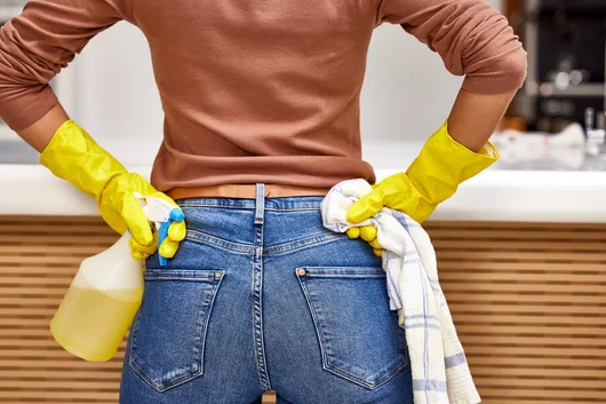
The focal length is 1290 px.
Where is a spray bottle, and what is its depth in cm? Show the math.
Position in the image: (108, 292)
Endpoints: (71, 353), (164, 200)
Size in the image = sqrt((164 - 71)^2 + (353 - 200)^2) = 179 px
Physical size ≈ 21.5 cm
Depth = focal length * physical size / size in the image = 1290 * 21.5 / 179 = 154.9 cm
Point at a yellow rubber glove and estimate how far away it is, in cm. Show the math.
Position in the image: (422, 182)
Endpoints: (347, 231), (488, 142)
Size in the image = sqrt((488 - 347)^2 + (231 - 142)^2) = 167 px
Physical size ≈ 19.5 cm
Depth = focal length * physical size / size in the image = 1290 * 19.5 / 167 = 150.6 cm
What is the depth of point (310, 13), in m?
1.378
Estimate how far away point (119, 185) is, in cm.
154.1
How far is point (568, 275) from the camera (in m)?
1.740
